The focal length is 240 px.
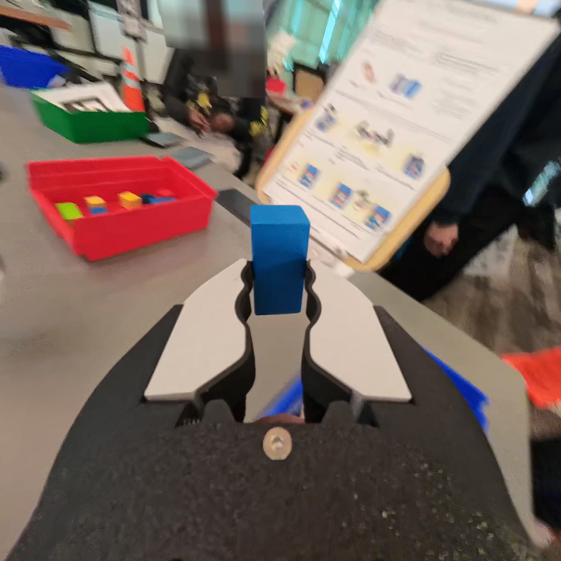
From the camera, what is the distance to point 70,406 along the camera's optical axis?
0.956 ft

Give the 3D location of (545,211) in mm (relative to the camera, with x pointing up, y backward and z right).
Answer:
(275, -932, 1047)

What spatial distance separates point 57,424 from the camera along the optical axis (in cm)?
27.7

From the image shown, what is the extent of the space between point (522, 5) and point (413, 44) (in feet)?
14.455

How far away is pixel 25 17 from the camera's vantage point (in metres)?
1.171

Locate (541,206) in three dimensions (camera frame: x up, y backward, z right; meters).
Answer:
(0.289, -0.923, 1.023)

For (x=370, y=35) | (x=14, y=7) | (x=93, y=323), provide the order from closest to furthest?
1. (x=93, y=323)
2. (x=370, y=35)
3. (x=14, y=7)

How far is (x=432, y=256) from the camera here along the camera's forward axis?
111.7 cm

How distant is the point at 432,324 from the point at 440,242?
0.447 meters

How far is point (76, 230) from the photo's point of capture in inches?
15.22

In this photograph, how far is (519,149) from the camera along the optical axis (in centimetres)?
75.1

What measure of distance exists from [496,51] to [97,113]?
1.064 metres

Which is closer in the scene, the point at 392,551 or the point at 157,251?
the point at 392,551

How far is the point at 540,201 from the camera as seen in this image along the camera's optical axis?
0.904 metres

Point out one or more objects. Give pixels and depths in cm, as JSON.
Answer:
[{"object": "green bin", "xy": [91, 124], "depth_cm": 79.9}, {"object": "grey table", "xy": [91, 303], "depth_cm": 39.0}, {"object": "red bin", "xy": [127, 224], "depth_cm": 44.2}, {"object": "blue rectangular block", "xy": [278, 258], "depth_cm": 12.6}, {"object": "stand", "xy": [394, 121], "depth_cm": 43.1}]

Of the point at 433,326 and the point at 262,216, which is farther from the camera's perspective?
the point at 433,326

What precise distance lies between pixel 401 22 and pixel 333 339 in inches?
25.14

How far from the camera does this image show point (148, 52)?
3.981 m
